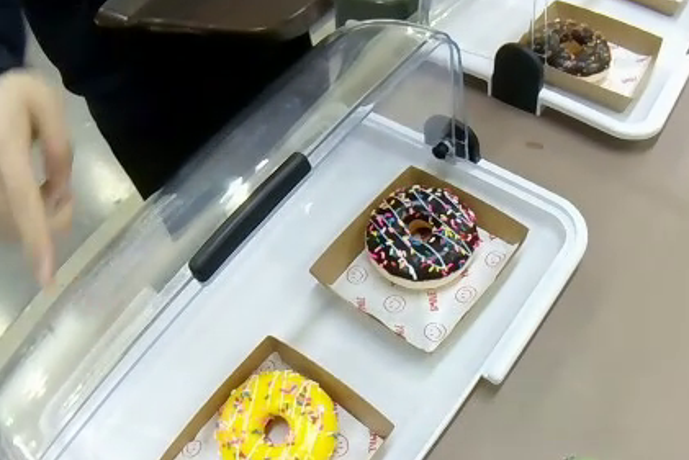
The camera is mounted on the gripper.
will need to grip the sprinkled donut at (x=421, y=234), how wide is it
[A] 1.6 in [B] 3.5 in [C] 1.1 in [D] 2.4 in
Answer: B
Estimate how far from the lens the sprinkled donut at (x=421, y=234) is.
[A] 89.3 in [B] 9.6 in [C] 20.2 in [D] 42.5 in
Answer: C
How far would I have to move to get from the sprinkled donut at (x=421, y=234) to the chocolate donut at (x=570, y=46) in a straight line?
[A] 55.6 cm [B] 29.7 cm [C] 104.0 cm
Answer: B
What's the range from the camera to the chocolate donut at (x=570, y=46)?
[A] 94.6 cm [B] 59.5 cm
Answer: B
